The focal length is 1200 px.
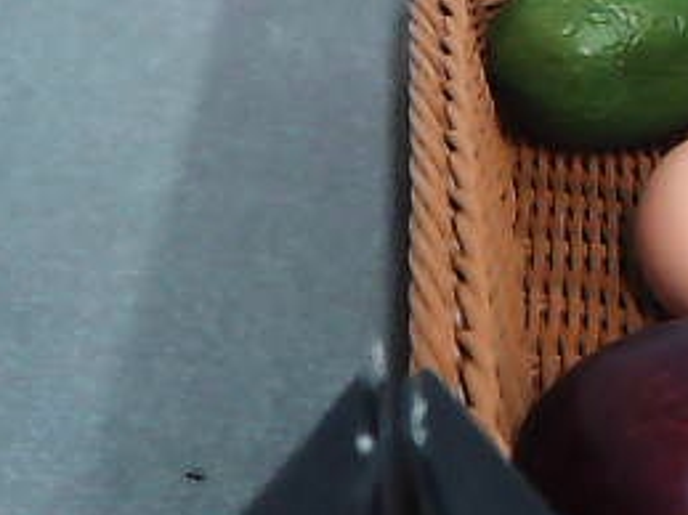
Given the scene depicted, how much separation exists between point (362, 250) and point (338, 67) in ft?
0.311

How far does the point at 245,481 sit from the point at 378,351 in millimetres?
58

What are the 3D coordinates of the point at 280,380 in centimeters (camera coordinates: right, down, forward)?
(-1.5, 2.9, 28.9)

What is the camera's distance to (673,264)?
285 millimetres

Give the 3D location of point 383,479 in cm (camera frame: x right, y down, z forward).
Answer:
(0.4, 1.9, 10.8)

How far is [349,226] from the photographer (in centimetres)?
33.6

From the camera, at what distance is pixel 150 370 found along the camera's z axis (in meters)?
0.287

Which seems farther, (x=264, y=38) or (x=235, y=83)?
(x=264, y=38)

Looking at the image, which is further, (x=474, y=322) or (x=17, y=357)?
(x=17, y=357)

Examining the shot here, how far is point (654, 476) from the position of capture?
19.7 centimetres

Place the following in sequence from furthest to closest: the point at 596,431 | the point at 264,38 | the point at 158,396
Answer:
the point at 264,38, the point at 158,396, the point at 596,431

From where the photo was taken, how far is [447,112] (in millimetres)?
269

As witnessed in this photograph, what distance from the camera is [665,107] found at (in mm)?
342

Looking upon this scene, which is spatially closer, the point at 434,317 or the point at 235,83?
the point at 434,317

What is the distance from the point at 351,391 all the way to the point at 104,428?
0.519ft

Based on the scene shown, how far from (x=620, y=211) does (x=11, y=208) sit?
16.7cm

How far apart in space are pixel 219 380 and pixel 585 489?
0.354 ft

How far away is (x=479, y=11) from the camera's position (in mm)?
368

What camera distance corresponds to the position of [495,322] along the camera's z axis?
229 millimetres

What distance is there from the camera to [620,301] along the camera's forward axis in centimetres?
31.3

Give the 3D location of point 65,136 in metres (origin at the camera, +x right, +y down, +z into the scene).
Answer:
(-0.081, -0.035, 0.352)

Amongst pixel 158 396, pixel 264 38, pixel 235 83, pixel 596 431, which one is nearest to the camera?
pixel 596 431

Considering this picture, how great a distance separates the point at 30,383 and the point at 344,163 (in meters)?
0.120
